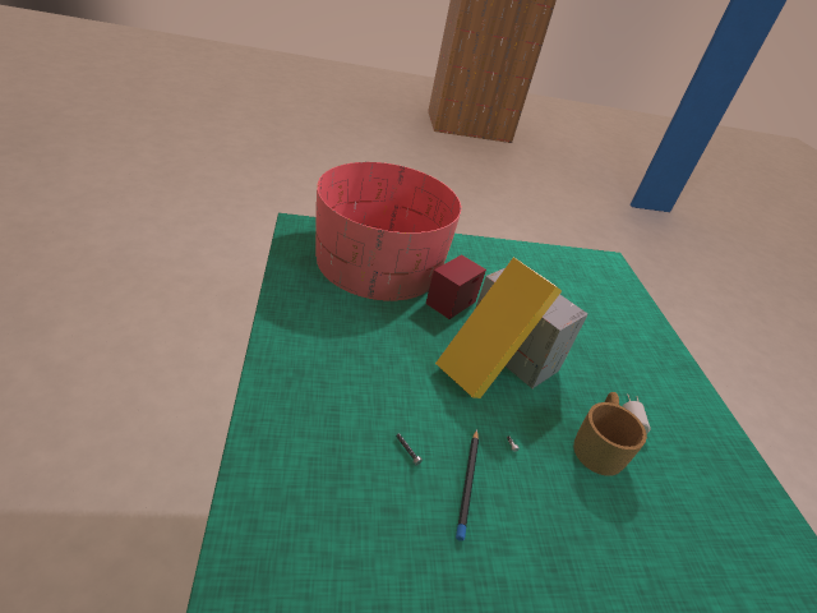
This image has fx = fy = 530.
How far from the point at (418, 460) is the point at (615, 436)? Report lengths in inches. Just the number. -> 10.7
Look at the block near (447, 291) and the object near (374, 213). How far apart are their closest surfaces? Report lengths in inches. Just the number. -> 0.5
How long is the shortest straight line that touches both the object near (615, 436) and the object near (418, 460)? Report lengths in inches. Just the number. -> 8.0
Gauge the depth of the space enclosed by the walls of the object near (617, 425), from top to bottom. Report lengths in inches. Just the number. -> 2.1
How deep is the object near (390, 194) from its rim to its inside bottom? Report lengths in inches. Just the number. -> 5.1
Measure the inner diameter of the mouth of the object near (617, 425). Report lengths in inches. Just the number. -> 2.5
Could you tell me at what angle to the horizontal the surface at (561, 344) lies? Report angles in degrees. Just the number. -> 90
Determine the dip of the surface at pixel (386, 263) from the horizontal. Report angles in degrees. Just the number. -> 87
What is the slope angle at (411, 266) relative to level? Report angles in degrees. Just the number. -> 87
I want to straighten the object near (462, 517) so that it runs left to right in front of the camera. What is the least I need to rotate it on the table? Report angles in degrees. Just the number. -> 77
